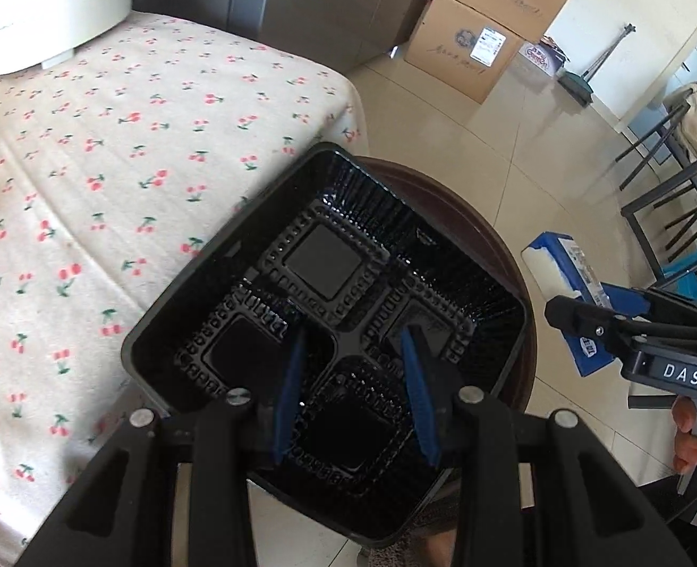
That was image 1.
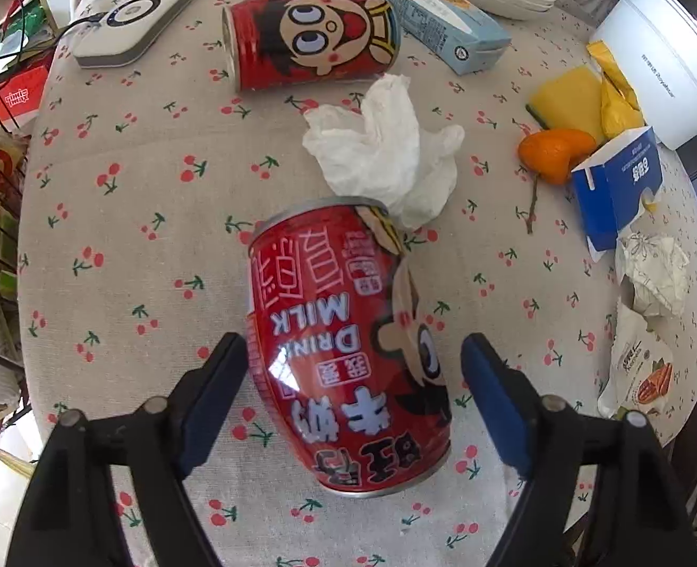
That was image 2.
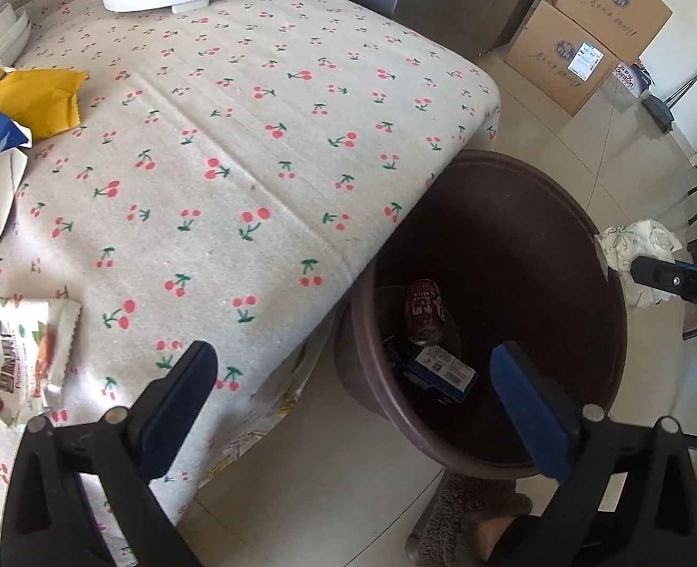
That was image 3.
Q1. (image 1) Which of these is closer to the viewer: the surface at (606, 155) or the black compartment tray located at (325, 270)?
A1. The black compartment tray located at (325, 270)

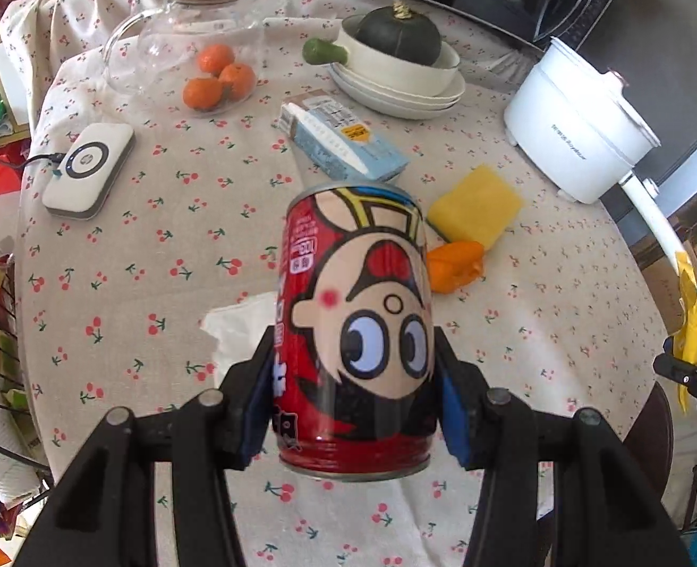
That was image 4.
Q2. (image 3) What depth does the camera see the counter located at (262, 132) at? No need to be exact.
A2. About 17 centimeters

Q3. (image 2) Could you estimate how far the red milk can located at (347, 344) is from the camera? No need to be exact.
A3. About 8 centimeters

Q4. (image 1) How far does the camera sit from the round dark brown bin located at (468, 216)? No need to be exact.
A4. About 27 centimeters

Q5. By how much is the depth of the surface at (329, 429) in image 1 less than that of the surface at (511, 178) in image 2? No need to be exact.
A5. 4 centimeters

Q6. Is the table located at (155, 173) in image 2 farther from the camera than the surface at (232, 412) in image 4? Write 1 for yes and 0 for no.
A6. 1

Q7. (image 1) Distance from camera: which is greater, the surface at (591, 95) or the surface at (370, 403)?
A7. The surface at (591, 95)

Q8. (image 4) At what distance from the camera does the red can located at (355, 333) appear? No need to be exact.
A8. About 8 centimeters

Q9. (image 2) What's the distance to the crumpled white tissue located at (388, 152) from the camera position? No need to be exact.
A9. About 12 centimeters

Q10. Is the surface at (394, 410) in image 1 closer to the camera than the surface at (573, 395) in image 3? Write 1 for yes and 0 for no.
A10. 1

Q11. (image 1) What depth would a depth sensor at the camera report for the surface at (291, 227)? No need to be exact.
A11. About 15 centimeters

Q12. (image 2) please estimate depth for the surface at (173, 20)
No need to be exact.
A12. About 15 centimeters

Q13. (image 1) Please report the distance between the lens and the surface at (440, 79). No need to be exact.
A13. About 94 centimeters

